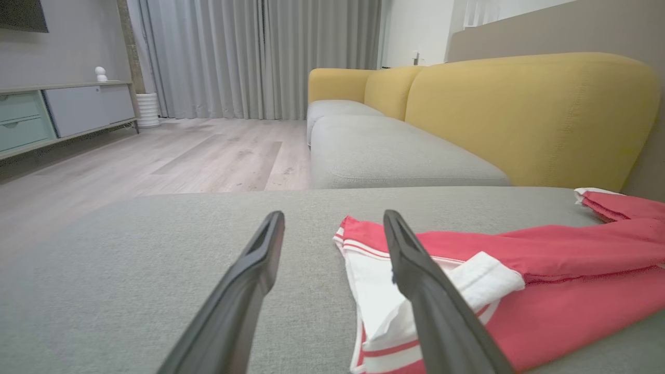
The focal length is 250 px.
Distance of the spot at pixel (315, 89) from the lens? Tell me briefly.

That's 2.69 m.

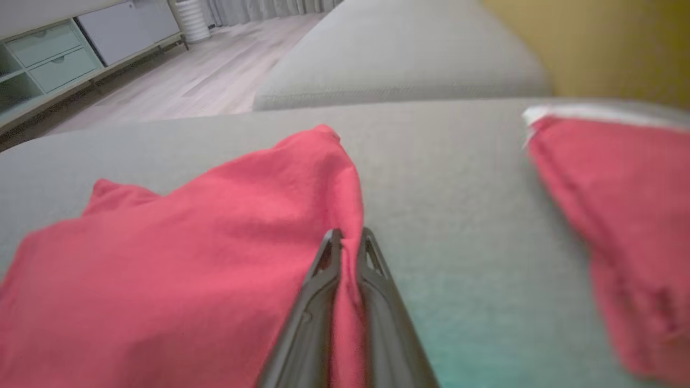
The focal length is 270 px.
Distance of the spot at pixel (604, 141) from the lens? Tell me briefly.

That's 0.15 m.

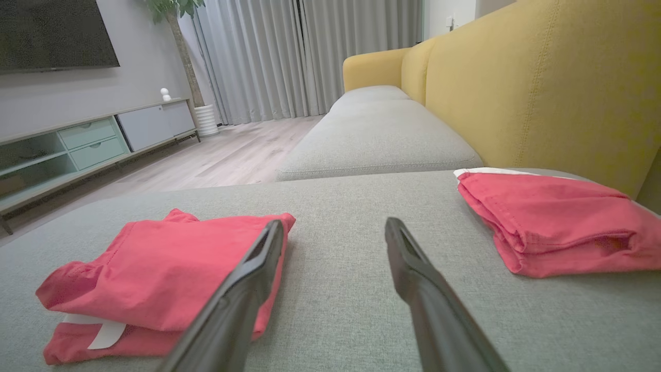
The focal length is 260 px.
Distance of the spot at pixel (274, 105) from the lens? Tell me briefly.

That's 3.73 m.

